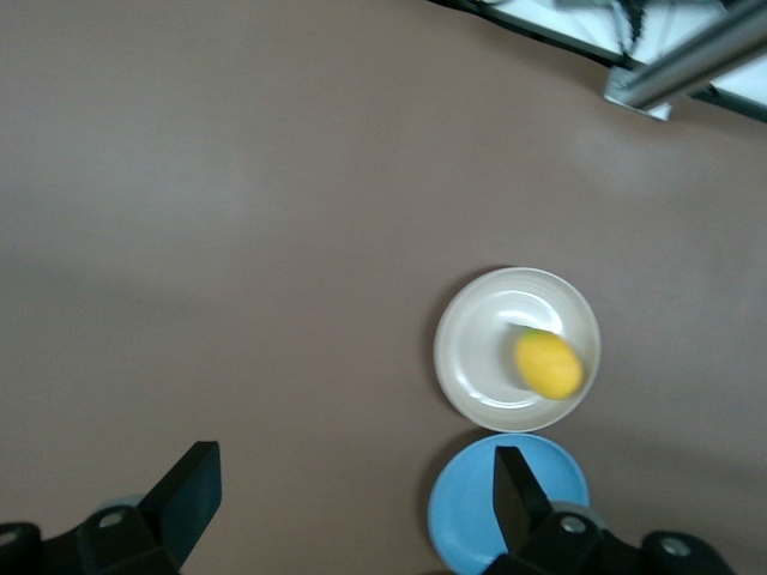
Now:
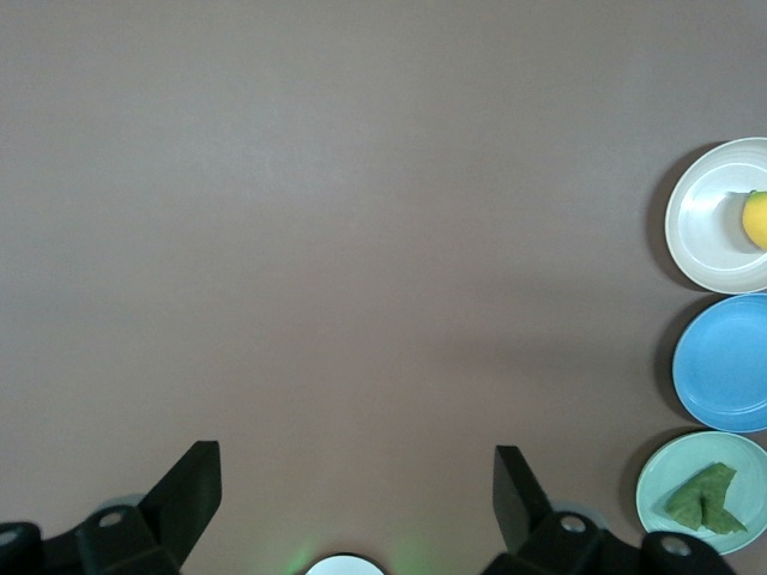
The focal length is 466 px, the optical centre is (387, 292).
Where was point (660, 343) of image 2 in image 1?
[422, 473]
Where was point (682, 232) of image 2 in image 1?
[456, 356]
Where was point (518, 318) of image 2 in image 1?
[265, 418]
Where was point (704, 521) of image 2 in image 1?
out of view
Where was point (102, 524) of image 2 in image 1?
on the gripper
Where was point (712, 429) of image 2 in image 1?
out of view
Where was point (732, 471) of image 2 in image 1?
out of view
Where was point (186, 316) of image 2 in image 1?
out of view
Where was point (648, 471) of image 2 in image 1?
out of view
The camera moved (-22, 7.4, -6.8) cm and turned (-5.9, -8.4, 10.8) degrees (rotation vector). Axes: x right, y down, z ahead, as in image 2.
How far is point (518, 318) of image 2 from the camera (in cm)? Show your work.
In image 1: (265, 418)
Lens distortion: small
Without the rotation = (265, 418) rotated by (5.9, 8.4, -10.8) degrees = (357, 379)
Parallax in x = 357 − 518 = -161 px
Pixels from centre = 357 − 387 = -30 px
Depth = (focal length × move right − pixels from centre × move ahead) / parallax = (466 × (-22) − (-30) × (-6.8)) / (-161) = (-10252 − 204) / (-161) = -10456 / (-161) = 64.9 cm
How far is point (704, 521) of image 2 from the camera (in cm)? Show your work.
In image 1: out of view, so can't triangulate
Depth ≈ 66.4 cm
